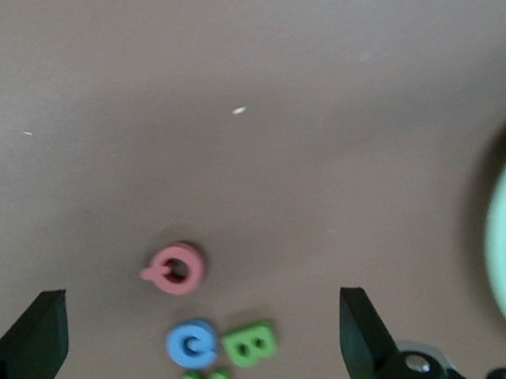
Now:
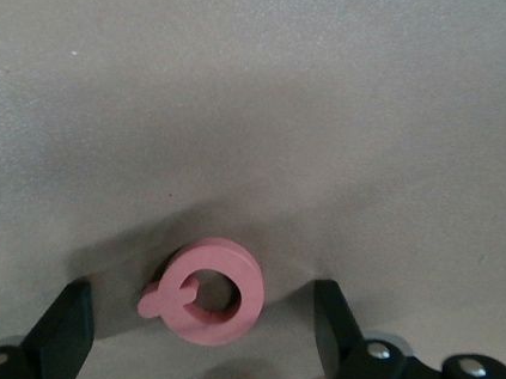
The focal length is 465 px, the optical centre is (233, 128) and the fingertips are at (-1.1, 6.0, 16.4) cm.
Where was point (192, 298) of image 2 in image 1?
[166, 271]
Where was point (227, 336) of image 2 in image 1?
[185, 290]
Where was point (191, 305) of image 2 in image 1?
[166, 274]
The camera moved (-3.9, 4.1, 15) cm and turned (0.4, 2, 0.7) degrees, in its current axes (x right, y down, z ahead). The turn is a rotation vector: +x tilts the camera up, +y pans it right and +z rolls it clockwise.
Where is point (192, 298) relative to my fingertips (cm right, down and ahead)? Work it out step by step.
In image 1: (166, 271)
Lens distortion: small
Corrected for the turn = (166, 271) rotated by (-0.4, -2, -0.7) degrees = (151, 276)
Parallax in x = 151 - 192 = -41 px
Pixels from centre = 151 - 233 = -82 px
Depth = (focal length · move right - pixels from centre · move ahead) / parallax = (465 · (-3.9) - (-82) · 15) / (-41) = (-1813.5 - (-1230)) / (-41) = -583.5 / (-41) = 14.2 cm
Right of the camera = (x - centre x) · depth / focal length = (192 - 233) · 14.2 / 465 = -1.3 cm
Down from the camera = (y - centre y) · depth / focal length = (298 - 128) · 14.2 / 465 = 5.2 cm
From the fingertips = (right, down, depth) - fingertips = (-1.3, 5.2, 14.2) - (-1.1, 6.0, 16.4) = (-0.2, -0.8, -2.2) cm
Would closing now pinch that exact spot? maybe
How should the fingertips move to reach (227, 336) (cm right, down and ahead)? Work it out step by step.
In image 1: (185, 290)
Lens distortion: small
Corrected for the turn = (185, 290) rotated by (-0.4, -2, -0.7) degrees = (170, 295)
Parallax in x = 170 - 227 = -57 px
Pixels from centre = 170 - 233 = -63 px
Depth = (focal length · move right - pixels from centre · move ahead) / parallax = (465 · (-3.9) - (-63) · 15) / (-57) = (-1813.5 - (-945)) / (-57) = -868.5 / (-57) = 15.2 cm
Right of the camera = (x - centre x) · depth / focal length = (227 - 233) · 15.2 / 465 = -0.2 cm
Down from the camera = (y - centre y) · depth / focal length = (336 - 128) · 15.2 / 465 = 6.8 cm
From the fingertips = (right, down, depth) - fingertips = (-0.2, 6.8, 15.2) - (-1.1, 6.0, 16.4) = (0.9, 0.8, -1.2) cm
Would closing now pinch that exact spot? yes
